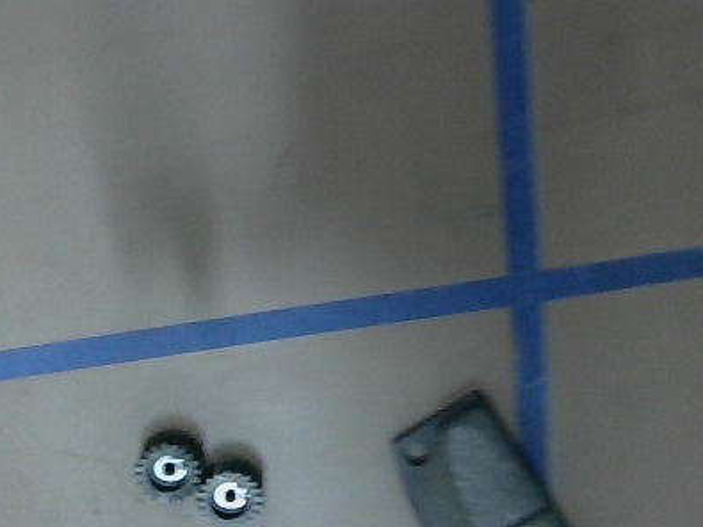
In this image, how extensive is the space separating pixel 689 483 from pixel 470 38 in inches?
6.47

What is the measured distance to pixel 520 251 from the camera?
0.860 feet

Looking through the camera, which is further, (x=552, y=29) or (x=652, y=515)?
(x=652, y=515)

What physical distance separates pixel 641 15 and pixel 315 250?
11.6cm

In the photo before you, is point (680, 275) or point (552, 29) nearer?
point (552, 29)

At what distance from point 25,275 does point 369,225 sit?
0.11 metres

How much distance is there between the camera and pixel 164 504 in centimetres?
27.2

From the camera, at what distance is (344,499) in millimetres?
277

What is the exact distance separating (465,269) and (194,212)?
8.6 centimetres

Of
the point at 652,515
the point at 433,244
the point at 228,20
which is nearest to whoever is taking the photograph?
the point at 228,20

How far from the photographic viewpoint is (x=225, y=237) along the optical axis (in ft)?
0.83

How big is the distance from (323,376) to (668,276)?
0.11 meters

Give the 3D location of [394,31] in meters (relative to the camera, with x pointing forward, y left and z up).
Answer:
(0.244, -0.012, 0.067)

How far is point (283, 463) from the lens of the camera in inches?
10.71

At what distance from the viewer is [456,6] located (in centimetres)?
24.4

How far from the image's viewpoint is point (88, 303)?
10.00 inches

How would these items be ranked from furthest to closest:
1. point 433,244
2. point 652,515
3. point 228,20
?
point 652,515 > point 433,244 > point 228,20

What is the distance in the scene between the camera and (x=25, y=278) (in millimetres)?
251

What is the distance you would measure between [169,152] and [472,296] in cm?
10.4

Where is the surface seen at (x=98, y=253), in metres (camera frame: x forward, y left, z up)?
(0.251, 0.078, 0.003)

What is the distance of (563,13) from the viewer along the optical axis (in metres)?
0.25

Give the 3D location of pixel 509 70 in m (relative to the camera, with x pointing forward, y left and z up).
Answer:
(0.249, -0.046, 0.056)
